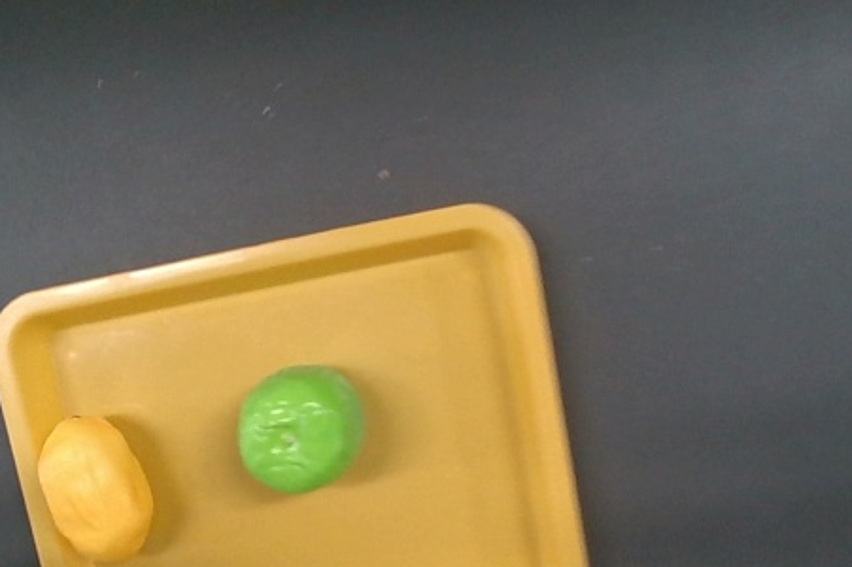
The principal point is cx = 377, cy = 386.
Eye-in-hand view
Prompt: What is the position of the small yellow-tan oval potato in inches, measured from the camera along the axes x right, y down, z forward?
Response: (-6.3, 1.8, 16.0)

